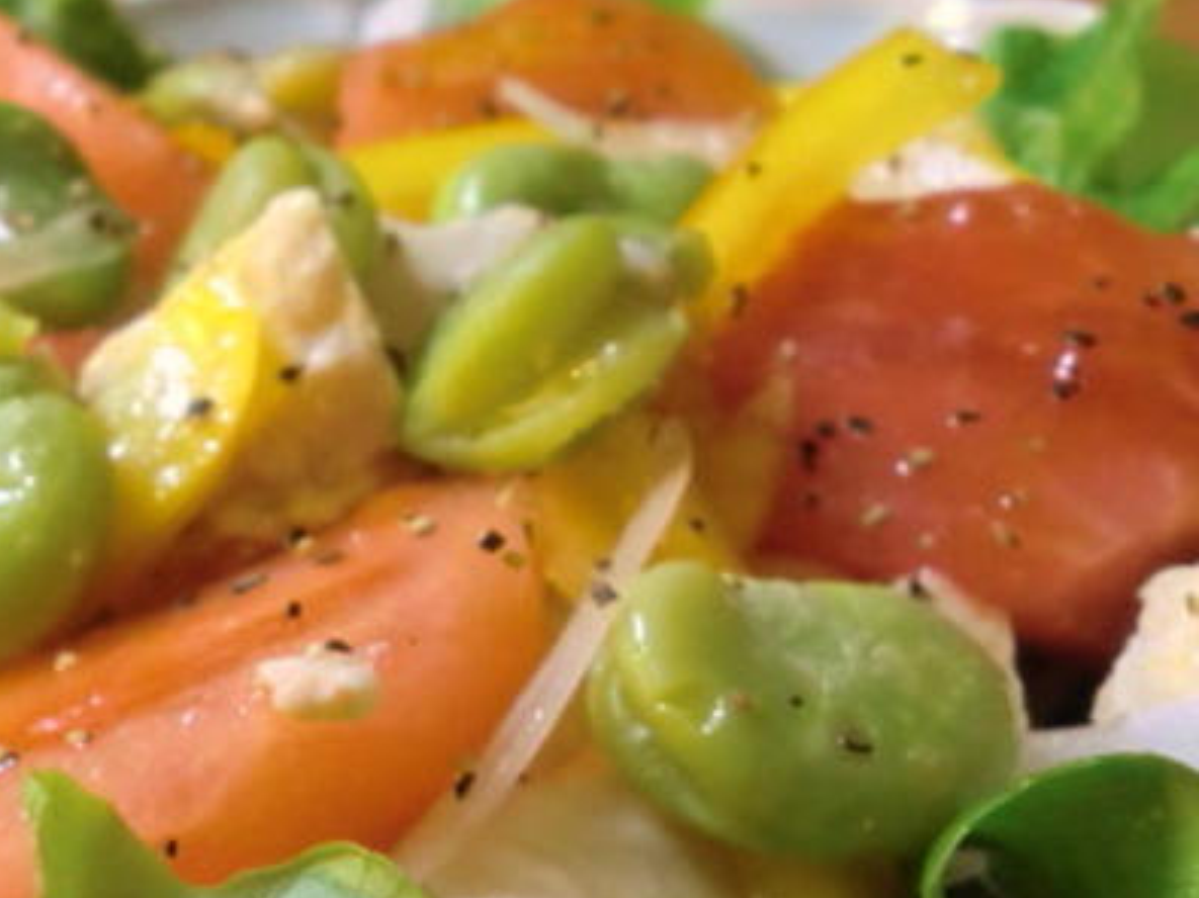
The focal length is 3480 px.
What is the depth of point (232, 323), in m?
0.209
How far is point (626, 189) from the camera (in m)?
0.235
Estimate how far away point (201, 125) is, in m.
0.264
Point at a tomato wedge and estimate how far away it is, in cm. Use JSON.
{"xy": [116, 729], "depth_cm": 19.6}
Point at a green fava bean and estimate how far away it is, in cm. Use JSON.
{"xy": [799, 711], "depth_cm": 18.4}
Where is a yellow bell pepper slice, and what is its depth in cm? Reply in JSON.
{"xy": [174, 408], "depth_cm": 20.9}
